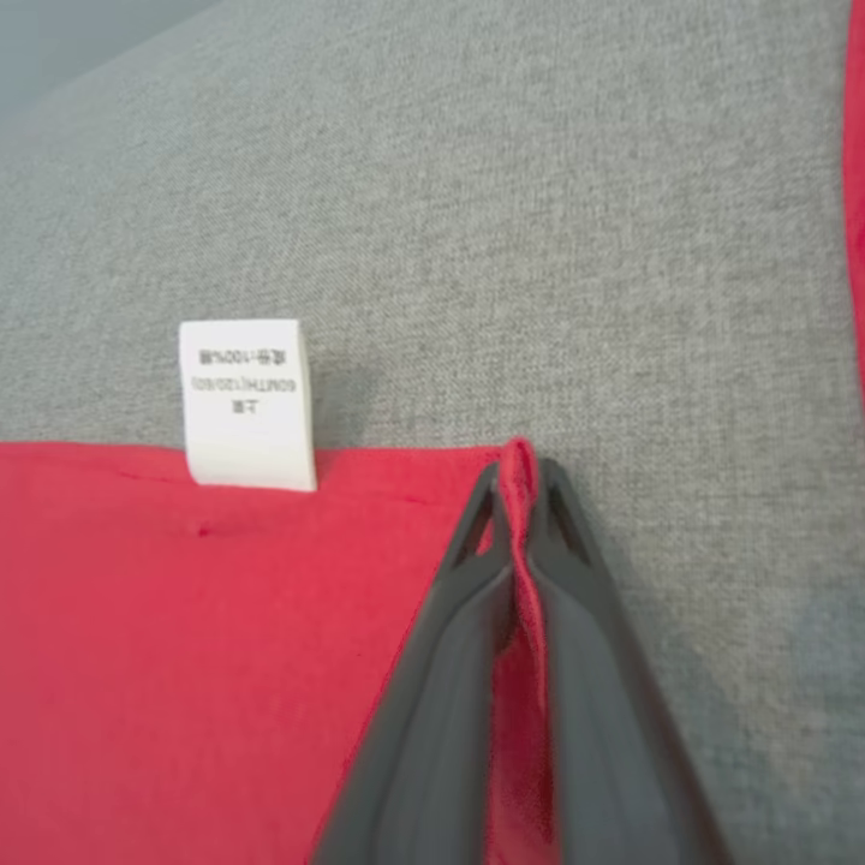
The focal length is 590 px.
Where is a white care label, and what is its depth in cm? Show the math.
Position in the image: (240, 356)
Edge pixels: (241, 321), (252, 486)
Span in pixels = sqrt((252 - 241)^2 + (486 - 321)^2) = 165 px
Actual span ≈ 3.1 cm
Depth = focal length * actual span / span in pixels = 590 * 3.1 / 165 = 11.1 cm
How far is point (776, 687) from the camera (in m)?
0.078
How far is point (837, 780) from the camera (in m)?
0.073
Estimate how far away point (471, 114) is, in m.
0.132
